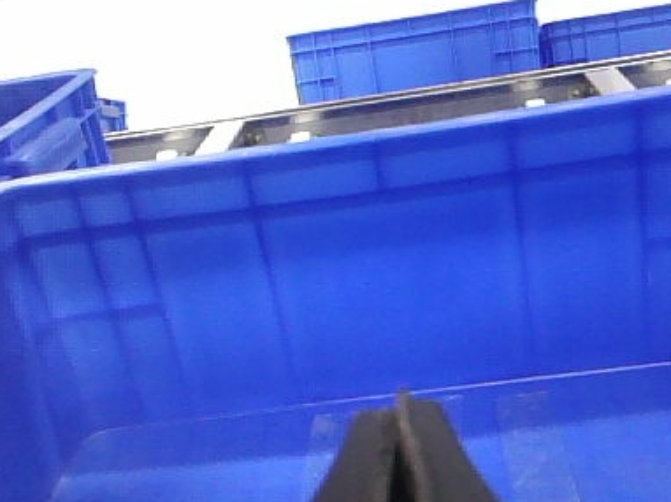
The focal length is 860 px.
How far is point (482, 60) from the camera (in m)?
1.414
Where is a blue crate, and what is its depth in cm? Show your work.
Position in the image: (478, 43)
Edge pixels: (294, 70), (537, 32)
Size in the image = √((537 - 294)² + (70 - 32)²) = 246 px
Real size ≈ 40.3 cm
Distance from the camera = focal length · real size / size in the image = 860 · 40.3 / 246 = 140.9 cm
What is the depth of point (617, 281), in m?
0.465
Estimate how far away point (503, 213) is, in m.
0.452
